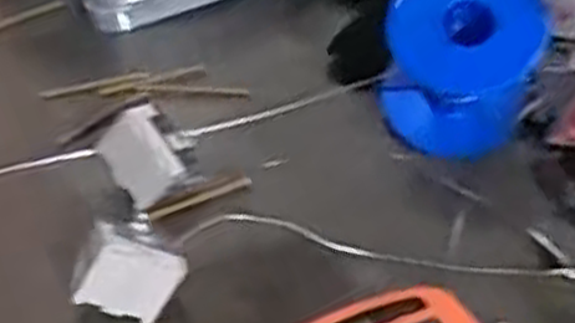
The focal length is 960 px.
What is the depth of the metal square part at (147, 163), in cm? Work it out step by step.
Endpoints: (114, 118), (171, 190)
Real size ~ 4.1 cm
Size in pixels = sqrt((171 - 114)**2 + (190 - 118)**2) = 92 px
Distance from the camera = focal length * real size / size in pixels = 960 * 4.1 / 92 = 42.8 cm
